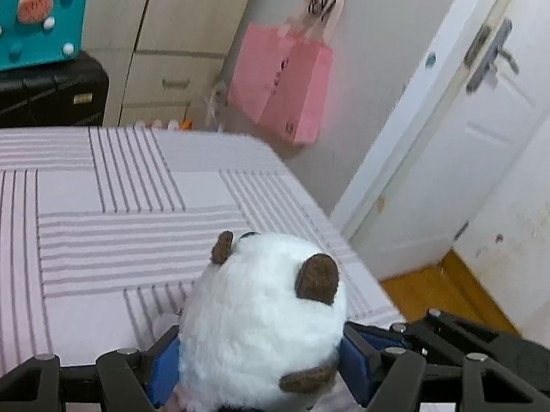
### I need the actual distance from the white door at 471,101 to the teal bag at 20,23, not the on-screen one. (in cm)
~105.5 cm

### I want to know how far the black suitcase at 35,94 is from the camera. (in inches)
The depth is 25.3 in.

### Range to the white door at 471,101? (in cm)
It's about 79.8 cm away.

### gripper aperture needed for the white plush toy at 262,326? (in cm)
Looks like 5.7 cm.

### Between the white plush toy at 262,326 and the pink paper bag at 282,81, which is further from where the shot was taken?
The pink paper bag is further away.

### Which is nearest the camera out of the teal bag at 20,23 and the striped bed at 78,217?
The striped bed is closest.

